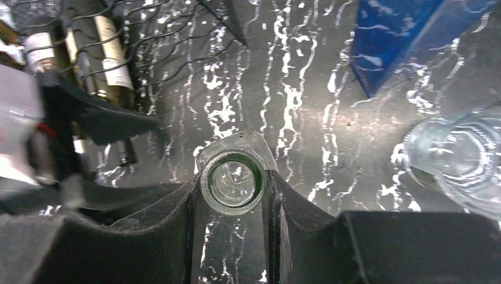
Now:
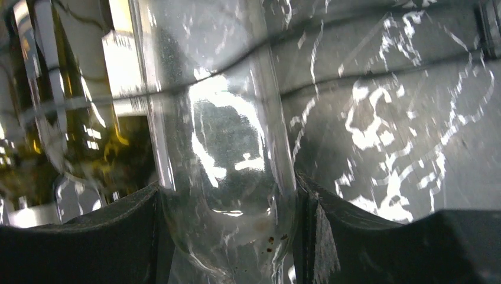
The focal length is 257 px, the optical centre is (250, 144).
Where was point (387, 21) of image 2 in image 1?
[212, 38]
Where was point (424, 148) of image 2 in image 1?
[232, 83]
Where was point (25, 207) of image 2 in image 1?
[76, 139]
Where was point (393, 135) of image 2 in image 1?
[221, 81]
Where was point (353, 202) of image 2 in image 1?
[212, 112]
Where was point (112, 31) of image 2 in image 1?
[106, 58]
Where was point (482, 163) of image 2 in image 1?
[252, 84]
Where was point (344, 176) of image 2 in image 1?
[207, 102]
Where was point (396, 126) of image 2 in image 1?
[222, 77]
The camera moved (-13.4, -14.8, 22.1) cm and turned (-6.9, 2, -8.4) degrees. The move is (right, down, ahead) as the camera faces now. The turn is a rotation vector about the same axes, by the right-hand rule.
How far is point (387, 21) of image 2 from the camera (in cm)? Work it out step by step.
Same point in image 1: (212, 38)
Lens distortion: small
Without the rotation = (212, 38) rotated by (6.9, -2, 8.4) degrees = (220, -6)
Parallax in x = 220 - 387 = -167 px
Pixels from centre = 220 - 250 = -30 px
Depth = (focal length × move right - pixels from centre × move ahead) / parallax = (257 × (-13.4) - (-30) × 22.1) / (-167) = (-3443.8 - (-663)) / (-167) = -2780.8 / (-167) = 16.7 cm
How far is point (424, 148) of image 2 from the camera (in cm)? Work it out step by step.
Same point in image 1: (232, 83)
Lens distortion: small
Without the rotation = (232, 83) rotated by (6.9, -2, 8.4) degrees = (234, 46)
Parallax in x = 234 - 424 = -190 px
Pixels from centre = 234 - 250 = -16 px
Depth = (focal length × move right - pixels from centre × move ahead) / parallax = (257 × (-13.4) - (-16) × 22.1) / (-190) = (-3443.8 - (-353.6)) / (-190) = -3090.2 / (-190) = 16.3 cm
